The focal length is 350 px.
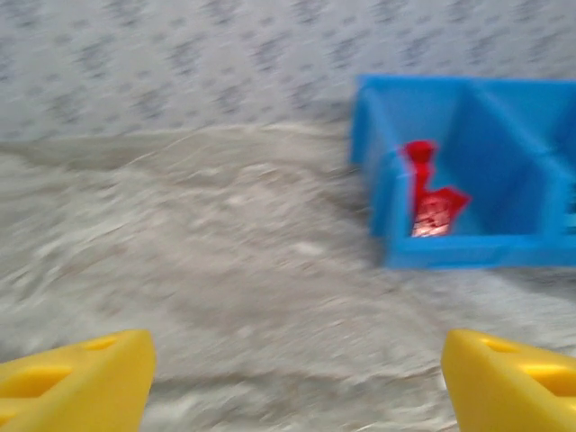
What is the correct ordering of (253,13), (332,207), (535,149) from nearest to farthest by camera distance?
(535,149), (332,207), (253,13)

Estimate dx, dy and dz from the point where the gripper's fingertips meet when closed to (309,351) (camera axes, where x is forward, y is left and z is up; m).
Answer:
(0.210, -0.013, -0.081)

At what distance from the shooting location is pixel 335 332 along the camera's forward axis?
0.316 meters

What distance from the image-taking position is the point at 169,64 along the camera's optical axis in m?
0.483

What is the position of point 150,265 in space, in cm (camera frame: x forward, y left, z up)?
(35.8, 14.4, -4.9)

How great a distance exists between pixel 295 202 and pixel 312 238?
0.198 feet

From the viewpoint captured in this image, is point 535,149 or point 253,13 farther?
point 253,13

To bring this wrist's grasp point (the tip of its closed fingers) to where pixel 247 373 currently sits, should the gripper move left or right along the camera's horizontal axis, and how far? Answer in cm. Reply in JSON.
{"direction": "left", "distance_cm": 3.8}

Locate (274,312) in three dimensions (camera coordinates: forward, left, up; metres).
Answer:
(0.327, 0.017, -0.089)

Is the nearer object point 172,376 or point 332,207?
point 172,376

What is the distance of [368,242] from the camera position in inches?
15.52

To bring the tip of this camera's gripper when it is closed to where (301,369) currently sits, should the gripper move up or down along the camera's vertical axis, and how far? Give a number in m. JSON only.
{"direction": "down", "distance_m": 0.092}

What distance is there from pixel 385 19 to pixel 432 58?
111 millimetres

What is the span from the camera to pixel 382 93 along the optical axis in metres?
0.449

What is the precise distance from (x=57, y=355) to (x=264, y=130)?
49.9 centimetres

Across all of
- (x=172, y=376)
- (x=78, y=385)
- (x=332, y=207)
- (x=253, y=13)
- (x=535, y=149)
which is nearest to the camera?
(x=78, y=385)

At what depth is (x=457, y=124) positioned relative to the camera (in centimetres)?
46.7

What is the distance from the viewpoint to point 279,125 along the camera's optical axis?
0.558m

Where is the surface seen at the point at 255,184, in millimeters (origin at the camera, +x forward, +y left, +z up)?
(453, 48, 41)

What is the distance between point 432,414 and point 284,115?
456 millimetres

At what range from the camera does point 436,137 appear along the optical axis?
497mm

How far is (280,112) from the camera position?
570 mm

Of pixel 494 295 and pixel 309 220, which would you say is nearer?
pixel 494 295

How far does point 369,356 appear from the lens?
0.991 feet

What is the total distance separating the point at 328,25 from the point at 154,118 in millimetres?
289

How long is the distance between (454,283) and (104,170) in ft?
1.452

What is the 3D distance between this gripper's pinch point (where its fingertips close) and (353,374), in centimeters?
22.5
